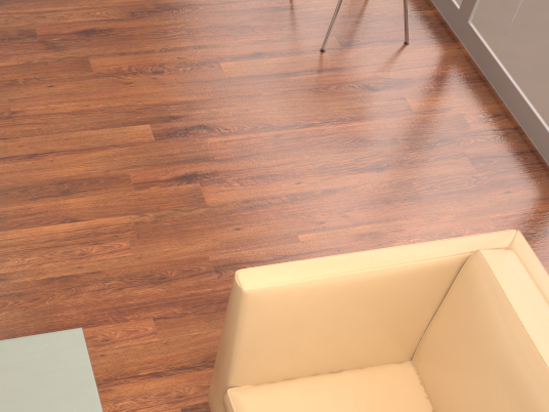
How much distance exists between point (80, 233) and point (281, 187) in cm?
86

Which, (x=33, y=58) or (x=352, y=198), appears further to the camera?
(x=33, y=58)

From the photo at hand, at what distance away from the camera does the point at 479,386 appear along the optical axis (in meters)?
2.42

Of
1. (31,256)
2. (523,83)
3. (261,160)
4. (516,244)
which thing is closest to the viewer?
(516,244)

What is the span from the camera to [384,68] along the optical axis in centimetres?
443

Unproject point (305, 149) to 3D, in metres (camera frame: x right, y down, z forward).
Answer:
(0.13, -0.24, 3.94)

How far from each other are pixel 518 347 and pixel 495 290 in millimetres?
174

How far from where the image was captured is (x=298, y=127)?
403cm

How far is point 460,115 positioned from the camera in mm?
4275

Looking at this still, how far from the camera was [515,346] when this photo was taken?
7.66ft

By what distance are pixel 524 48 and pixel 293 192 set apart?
128 centimetres

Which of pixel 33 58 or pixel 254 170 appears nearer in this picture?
pixel 254 170

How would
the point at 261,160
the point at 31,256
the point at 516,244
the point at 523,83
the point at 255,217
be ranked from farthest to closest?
the point at 523,83 → the point at 261,160 → the point at 255,217 → the point at 31,256 → the point at 516,244

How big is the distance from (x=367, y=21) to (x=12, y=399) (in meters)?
3.03

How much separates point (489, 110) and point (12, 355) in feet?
9.00

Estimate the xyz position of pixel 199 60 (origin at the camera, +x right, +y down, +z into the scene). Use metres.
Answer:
(-0.35, -0.66, 4.24)

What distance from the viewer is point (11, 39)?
4116 millimetres

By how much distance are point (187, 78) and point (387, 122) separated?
0.91 metres

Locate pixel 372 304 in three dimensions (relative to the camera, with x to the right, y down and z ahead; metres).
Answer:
(0.27, 0.27, 2.52)

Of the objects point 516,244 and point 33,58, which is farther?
point 33,58

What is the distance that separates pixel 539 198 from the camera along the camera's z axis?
3972 millimetres

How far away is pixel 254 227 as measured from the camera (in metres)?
3.57

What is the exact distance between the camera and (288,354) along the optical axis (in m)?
2.54
